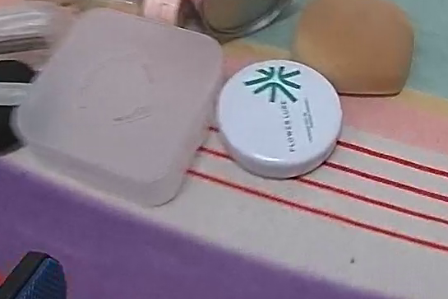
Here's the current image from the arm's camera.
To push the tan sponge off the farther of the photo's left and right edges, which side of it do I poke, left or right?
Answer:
Right
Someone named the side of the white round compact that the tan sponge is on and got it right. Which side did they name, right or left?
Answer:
Right
